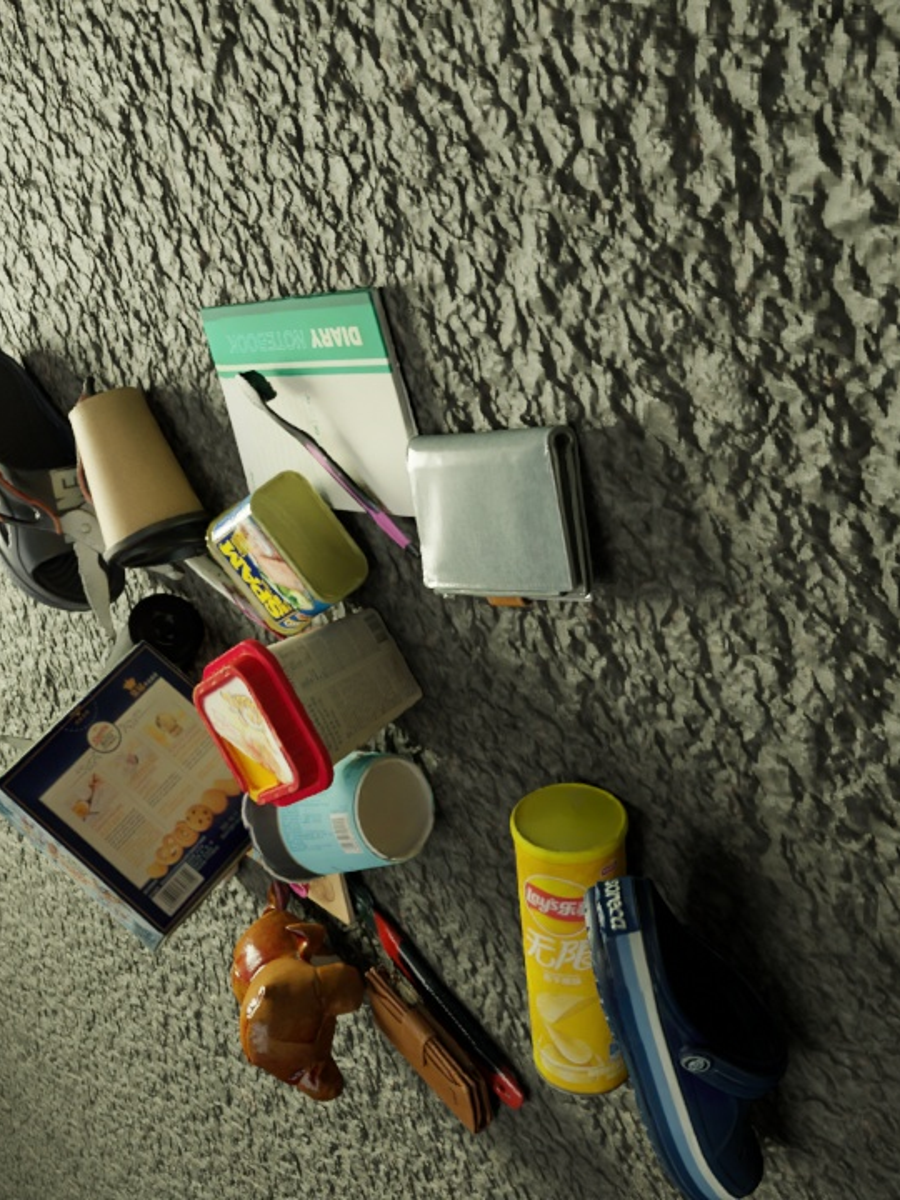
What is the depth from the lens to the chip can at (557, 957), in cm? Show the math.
Opposite edges: (569, 783), (567, 1092)
True size across the view: about 20.1 cm
Apparent size = sqrt((569 - 567)^2 + (1092 - 783)^2) = 309 px
Focal length: about 1530 px
Depth = focal length * true size / apparent size = 1530 * 20.1 / 309 = 99.5 cm
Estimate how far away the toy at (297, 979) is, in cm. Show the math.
Opposite edges: (283, 884), (284, 1083)
True size across the view: about 17.2 cm
Apparent size = sqrt((284 - 283)^2 + (1083 - 884)^2) = 199 px
Depth = focal length * true size / apparent size = 1530 * 17.2 / 199 = 132.2 cm
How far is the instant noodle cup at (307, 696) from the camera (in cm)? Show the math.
Opposite edges: (220, 752), (398, 648)
True size across the view: about 14.7 cm
Apparent size = sqrt((398 - 220)^2 + (752 - 648)^2) = 206 px
Depth = focal length * true size / apparent size = 1530 * 14.7 / 206 = 109.2 cm
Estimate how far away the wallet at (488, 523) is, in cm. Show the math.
Opposite edges: (415, 513), (586, 513)
True size across the view: about 10.1 cm
Apparent size = 586 - 415 = 171 px
Depth = focal length * true size / apparent size = 1530 * 10.1 / 171 = 90.4 cm
